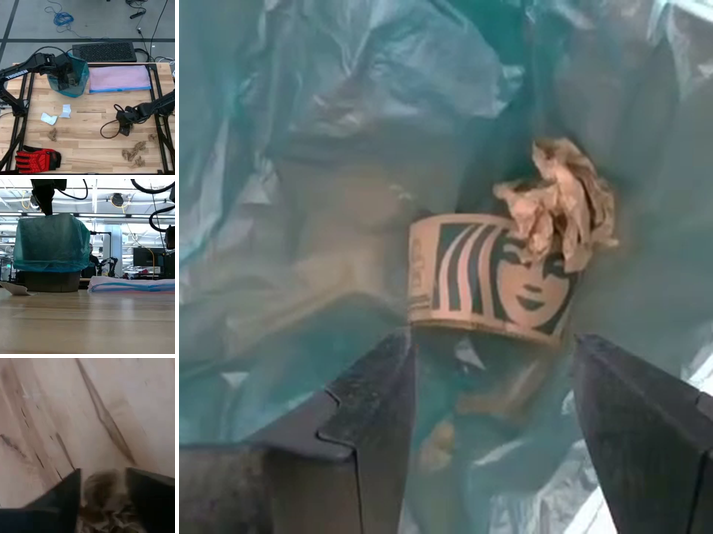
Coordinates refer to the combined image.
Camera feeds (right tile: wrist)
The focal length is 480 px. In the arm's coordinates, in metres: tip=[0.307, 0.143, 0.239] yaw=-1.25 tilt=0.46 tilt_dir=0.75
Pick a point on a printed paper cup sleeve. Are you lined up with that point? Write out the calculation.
Printed paper cup sleeve: at (491, 282)
Spot straight below the gripper: (535, 326)
Offset right in the image ≈ -0.022 m
Offset up in the image ≈ 0.023 m
Image right, in the arm's axes = (cos(yaw), sin(yaw)) = (cos(-1.25), sin(-1.25)) = (0.315, -0.949)
Image up, in the arm's axes = (-sin(yaw), cos(yaw)) = (0.949, 0.315)
Move = offset right × image right + offset up × image up = -0.022 × (0.315, -0.949) + 0.023 × (0.949, 0.315) = (0.015, 0.028) m
Target = tip + move = (0.307, 0.143) + (0.015, 0.028) = (0.322, 0.171) m
Length of the move = √(0.015² + 0.028²) = 0.032 m
Lined up (within 0.02 m)? 0.032 ≥ 0.02, so no
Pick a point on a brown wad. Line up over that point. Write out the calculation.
Brown wad: at (557, 201)
Spot straight below the gripper: (535, 326)
Offset right in the image ≈ 0.013 m
Offset up in the image ≈ 0.061 m
Image right, in the arm's axes = (cos(yaw), sin(yaw)) = (cos(-1.25), sin(-1.25)) = (0.315, -0.949)
Image up, in the arm's axes = (-sin(yaw), cos(yaw)) = (0.949, 0.315)
Move = offset right × image right + offset up × image up = 0.013 × (0.315, -0.949) + 0.061 × (0.949, 0.315) = (0.062, 0.007) m
Target = tip + move = (0.307, 0.143) + (0.062, 0.007) = (0.369, 0.150) m
Length of the move = √(0.062² + 0.007²) = 0.062 m
Lined up already (within 0.02 m)? 0.062 ≥ 0.02, so no
